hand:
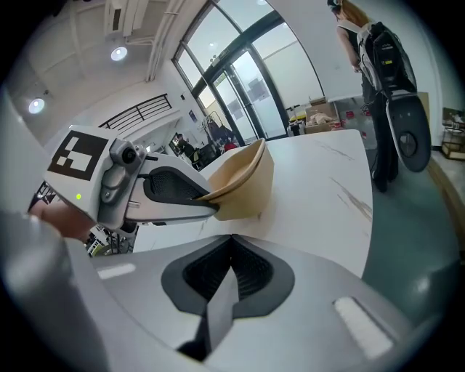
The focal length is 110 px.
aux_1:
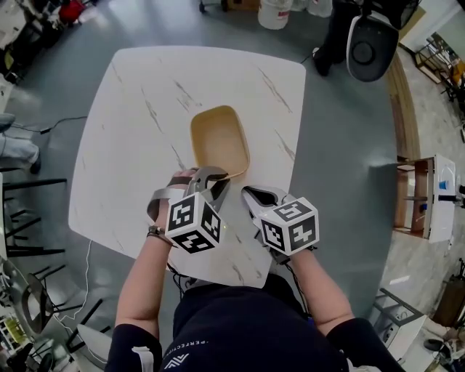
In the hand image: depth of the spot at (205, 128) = 11.6 ft
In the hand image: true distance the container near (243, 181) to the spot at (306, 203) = 0.4 ft
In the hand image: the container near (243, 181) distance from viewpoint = 0.4 ft
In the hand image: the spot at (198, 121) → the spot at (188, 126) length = 2.5 ft
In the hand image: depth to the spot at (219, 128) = 10.5 ft
